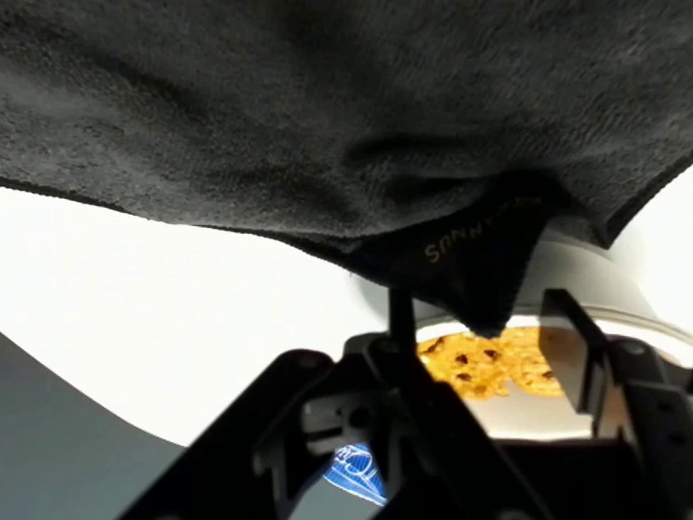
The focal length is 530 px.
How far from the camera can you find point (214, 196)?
183 mm

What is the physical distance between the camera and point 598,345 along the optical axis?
12.6cm

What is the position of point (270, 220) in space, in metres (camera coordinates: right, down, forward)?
(-0.026, -0.014, 0.184)

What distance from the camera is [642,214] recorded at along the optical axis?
0.21 metres

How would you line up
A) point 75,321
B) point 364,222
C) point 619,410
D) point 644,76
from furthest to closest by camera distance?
point 75,321, point 364,222, point 644,76, point 619,410

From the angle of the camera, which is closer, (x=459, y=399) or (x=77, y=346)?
(x=459, y=399)

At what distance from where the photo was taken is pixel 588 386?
128 mm

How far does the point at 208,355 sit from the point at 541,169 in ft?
0.88

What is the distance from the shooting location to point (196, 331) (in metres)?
0.34

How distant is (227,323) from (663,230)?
24.0 centimetres

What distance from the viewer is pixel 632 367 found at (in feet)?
0.37

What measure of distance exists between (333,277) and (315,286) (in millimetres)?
15

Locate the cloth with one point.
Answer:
[273, 109]

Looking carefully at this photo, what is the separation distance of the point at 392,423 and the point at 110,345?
319 mm

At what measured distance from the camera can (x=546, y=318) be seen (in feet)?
0.51

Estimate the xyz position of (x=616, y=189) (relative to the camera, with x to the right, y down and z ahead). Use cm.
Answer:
(9.7, -2.5, 18.5)

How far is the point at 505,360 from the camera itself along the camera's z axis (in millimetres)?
233

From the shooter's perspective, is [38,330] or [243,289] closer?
[243,289]
